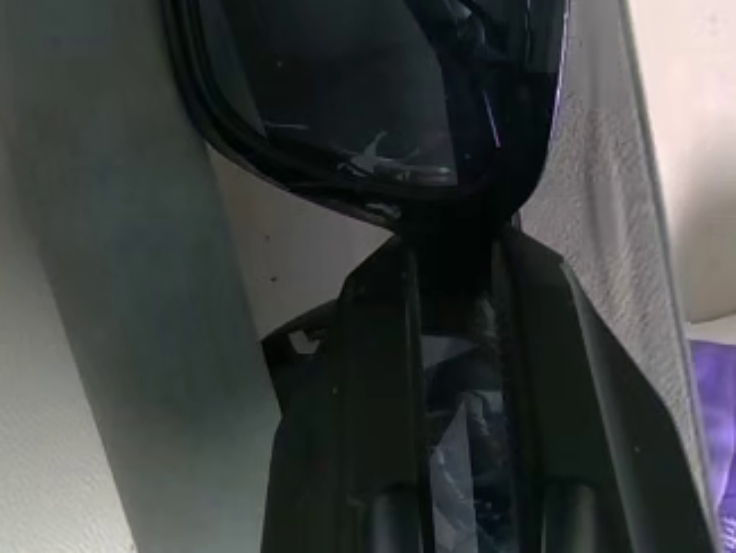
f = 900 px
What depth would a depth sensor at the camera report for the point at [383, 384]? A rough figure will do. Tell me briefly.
About 10 cm.
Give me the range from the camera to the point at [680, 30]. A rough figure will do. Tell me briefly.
25 cm from the camera.
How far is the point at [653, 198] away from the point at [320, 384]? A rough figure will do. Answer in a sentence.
I'd say 8 cm.
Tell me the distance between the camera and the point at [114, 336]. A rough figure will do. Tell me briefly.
Estimated at 14 cm.
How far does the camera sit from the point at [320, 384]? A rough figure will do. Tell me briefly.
10 cm from the camera.
